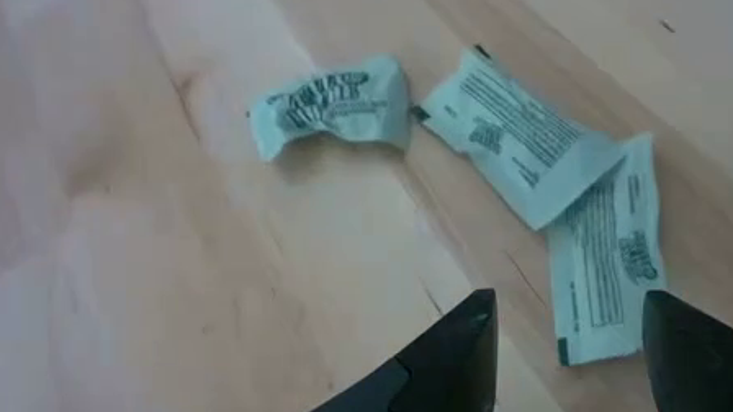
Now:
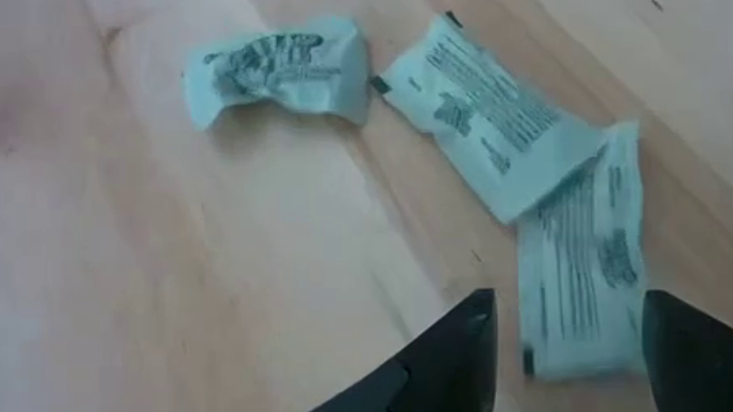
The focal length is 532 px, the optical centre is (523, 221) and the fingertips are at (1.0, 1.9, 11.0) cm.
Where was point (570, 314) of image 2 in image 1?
[598, 308]
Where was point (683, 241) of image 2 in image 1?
[698, 239]
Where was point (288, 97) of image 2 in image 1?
[341, 129]
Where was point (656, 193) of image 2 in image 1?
[672, 197]
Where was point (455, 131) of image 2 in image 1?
[489, 151]
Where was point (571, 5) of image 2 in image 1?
[589, 32]
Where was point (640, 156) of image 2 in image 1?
[656, 165]
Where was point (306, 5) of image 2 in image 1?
[352, 47]
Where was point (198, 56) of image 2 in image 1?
[261, 97]
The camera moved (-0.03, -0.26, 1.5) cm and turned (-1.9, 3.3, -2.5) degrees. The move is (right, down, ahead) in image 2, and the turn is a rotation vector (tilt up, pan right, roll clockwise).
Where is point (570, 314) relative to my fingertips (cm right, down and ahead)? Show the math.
Same point in image 1: (598, 308)
Lens distortion: small
With the camera's turn undone = (598, 308) rotated by (1.9, -3.3, 2.5) degrees = (563, 292)
Parallax in y = 292 − 314 = -22 px
Pixels from centre = 292 − 221 = 71 px
Depth = (focal length × move down − pixels from centre × move ahead) ÷ parallax = (532 × (-0.26) − 71 × 1.5) ÷ (-22) = (-138.32 − 106.5) ÷ (-22) = -244.82 ÷ (-22) = 11.1 cm
Right of the camera = (x − centre x) × depth ÷ focal length = (570 − 523) × 11.1 ÷ 532 = 1.0 cm
Down from the camera = (y − centre y) × depth ÷ focal length = (314 − 221) × 11.1 ÷ 532 = 1.9 cm
Offset = (right, down, depth) − fingertips = (1.0, 1.9, 11.1) − (1.0, 1.9, 11.0) = (0.0, 0.0, 0.1) cm
Would closing now pinch that exact spot? yes
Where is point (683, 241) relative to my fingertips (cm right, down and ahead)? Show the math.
Same point in image 1: (698, 239)
Lens distortion: small
With the camera's turn undone = (698, 239) rotated by (1.9, -3.3, 2.5) degrees = (664, 228)
Parallax in x = 664 − 683 = -19 px
Pixels from centre = 664 − 523 = 141 px
Depth = (focal length × move right − pixels from centre × move ahead) ÷ parallax = (532 × (-0.03) − 141 × 1.5) ÷ (-19) = (-15.96 − 211.5) ÷ (-19) = -227.46 ÷ (-19) = 12.0 cm
Right of the camera = (x − centre x) × depth ÷ focal length = (683 − 523) × 12.0 ÷ 532 = 3.6 cm
Down from the camera = (y − centre y) × depth ÷ focal length = (241 − 221) × 12.0 ÷ 532 = 0.5 cm
Offset = (right, down, depth) − fingertips = (3.6, 0.5, 12.0) − (1.0, 1.9, 11.0) = (2.6, -1.4, 1.0) cm
Would closing now pinch that exact spot? maybe
